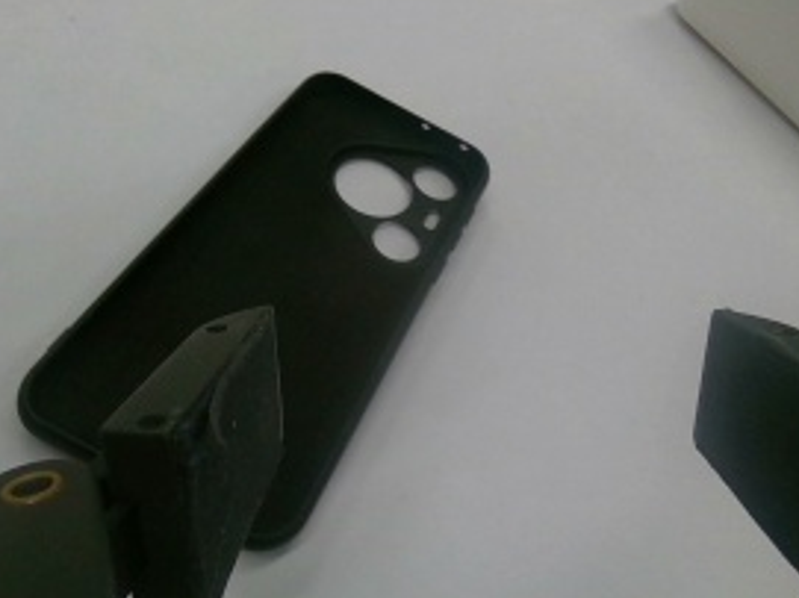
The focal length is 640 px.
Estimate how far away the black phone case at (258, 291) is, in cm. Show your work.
Physical size ~ 7.9 cm
Endpoints: (158, 238), (387, 361)
Apparent size = sqrt((387 - 158)**2 + (361 - 238)**2) = 260 px
Distance = focal length * physical size / apparent size = 640 * 7.9 / 260 = 19.4 cm
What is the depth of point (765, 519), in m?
0.088
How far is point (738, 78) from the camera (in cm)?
36.6
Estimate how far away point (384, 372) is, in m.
0.200
